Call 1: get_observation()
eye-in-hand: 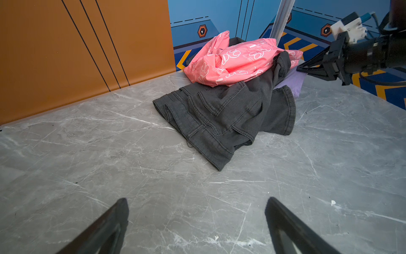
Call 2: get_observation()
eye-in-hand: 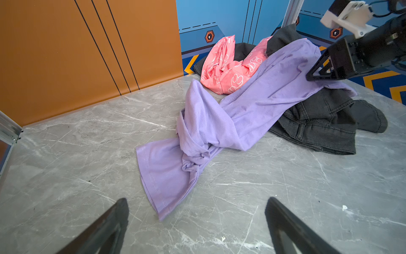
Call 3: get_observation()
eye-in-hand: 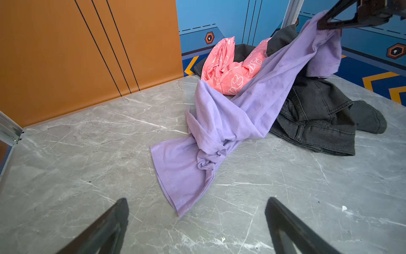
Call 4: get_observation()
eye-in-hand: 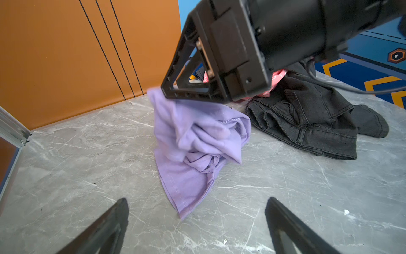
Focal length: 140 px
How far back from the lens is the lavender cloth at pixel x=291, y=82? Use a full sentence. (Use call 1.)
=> The lavender cloth at pixel x=291, y=82 has a depth from the camera of 41.5 cm.
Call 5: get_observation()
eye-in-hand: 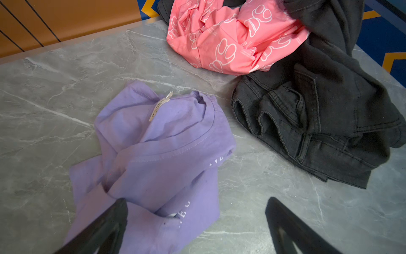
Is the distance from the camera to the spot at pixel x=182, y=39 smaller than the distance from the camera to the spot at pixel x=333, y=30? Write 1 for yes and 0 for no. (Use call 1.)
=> 0
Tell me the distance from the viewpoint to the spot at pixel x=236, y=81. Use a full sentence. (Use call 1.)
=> The range from the camera to the spot at pixel x=236, y=81 is 43.5 cm.
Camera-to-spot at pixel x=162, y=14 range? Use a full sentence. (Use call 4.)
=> The spot at pixel x=162, y=14 lies at roughly 47.6 cm from the camera.
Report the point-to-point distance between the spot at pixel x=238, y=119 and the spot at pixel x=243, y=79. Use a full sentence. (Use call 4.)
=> The estimated distance from the spot at pixel x=243, y=79 to the spot at pixel x=238, y=119 is 16.5 cm.
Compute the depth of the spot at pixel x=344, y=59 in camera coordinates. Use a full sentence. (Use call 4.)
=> The scene depth at the spot at pixel x=344, y=59 is 61.4 cm.
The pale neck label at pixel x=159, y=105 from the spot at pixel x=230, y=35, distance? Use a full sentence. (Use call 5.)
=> Taking depth into account, the pale neck label at pixel x=159, y=105 and the spot at pixel x=230, y=35 are 17.9 cm apart.
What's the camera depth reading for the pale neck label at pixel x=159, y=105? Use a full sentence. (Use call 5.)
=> From the lens, the pale neck label at pixel x=159, y=105 is about 20.3 cm away.
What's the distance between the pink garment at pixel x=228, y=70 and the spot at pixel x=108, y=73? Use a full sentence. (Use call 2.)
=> The pink garment at pixel x=228, y=70 and the spot at pixel x=108, y=73 sit about 42.1 cm from each other.
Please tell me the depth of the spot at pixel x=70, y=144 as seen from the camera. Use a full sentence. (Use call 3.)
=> In camera coordinates, the spot at pixel x=70, y=144 has a depth of 39.9 cm.
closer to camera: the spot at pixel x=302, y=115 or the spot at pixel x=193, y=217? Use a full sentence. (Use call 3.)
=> Of the spot at pixel x=302, y=115 and the spot at pixel x=193, y=217, the shallower in depth is the spot at pixel x=193, y=217.
